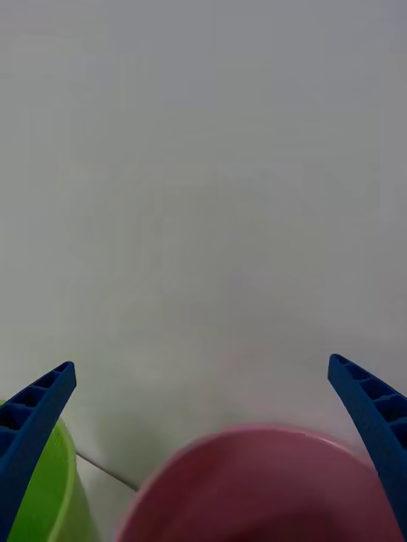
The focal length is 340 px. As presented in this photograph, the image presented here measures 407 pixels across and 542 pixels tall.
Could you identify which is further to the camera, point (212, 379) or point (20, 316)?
point (20, 316)

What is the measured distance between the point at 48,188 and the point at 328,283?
0.660 feet

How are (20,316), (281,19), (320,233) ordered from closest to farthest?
(281,19) → (320,233) → (20,316)

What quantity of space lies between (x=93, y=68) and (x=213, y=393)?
22.8 centimetres

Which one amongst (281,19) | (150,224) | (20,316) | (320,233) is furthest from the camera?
(20,316)

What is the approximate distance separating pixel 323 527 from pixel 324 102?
0.267 meters

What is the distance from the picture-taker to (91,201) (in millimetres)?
226

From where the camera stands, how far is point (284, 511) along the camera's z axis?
24.2 centimetres

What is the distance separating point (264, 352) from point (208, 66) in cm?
16.3

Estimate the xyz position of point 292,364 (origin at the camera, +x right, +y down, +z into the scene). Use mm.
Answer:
(57, 56, 205)

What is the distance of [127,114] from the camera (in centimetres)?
18.7

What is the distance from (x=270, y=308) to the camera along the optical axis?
19.5 centimetres

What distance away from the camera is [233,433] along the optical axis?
221 millimetres

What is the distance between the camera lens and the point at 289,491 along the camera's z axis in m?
0.234

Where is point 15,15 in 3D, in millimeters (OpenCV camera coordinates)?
(-109, -152, 195)

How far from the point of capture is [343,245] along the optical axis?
0.163 metres

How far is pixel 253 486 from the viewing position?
23.6cm

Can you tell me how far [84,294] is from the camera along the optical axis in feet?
0.898

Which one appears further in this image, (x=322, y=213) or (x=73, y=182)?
(x=73, y=182)

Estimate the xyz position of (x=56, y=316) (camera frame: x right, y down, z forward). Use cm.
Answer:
(-13.4, 4.0, 31.1)

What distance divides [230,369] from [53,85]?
0.216m

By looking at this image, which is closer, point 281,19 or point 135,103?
point 281,19

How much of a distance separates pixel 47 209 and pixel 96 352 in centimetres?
13.4
